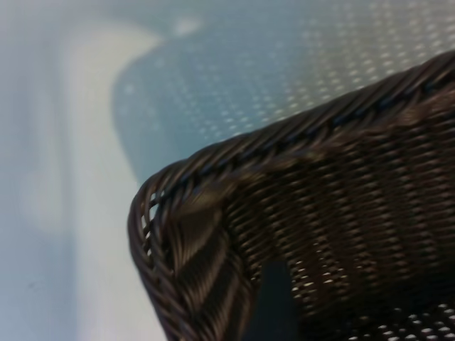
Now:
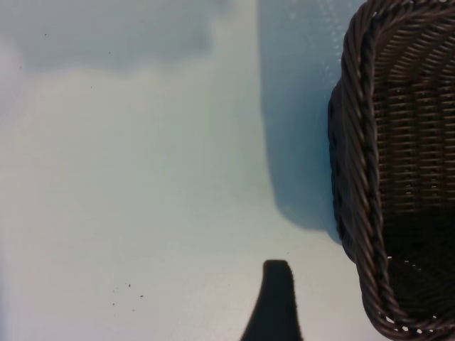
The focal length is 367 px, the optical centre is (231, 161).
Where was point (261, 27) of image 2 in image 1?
out of view
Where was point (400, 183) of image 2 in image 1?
out of view
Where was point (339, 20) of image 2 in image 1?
out of view
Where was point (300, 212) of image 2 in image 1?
hidden
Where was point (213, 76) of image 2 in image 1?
out of view
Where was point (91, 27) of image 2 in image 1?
out of view
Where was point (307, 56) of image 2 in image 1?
out of view
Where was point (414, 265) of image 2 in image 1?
out of view
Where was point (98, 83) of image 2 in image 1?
out of view
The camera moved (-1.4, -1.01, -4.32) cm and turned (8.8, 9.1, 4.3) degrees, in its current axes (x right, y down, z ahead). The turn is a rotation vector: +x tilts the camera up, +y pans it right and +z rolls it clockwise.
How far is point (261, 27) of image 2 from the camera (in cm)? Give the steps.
In image 1: out of view, so can't triangulate
Depth by eye ~ 33.3 cm
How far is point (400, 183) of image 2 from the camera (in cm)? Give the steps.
In image 1: out of view, so can't triangulate
Depth by eye ~ 34.3 cm
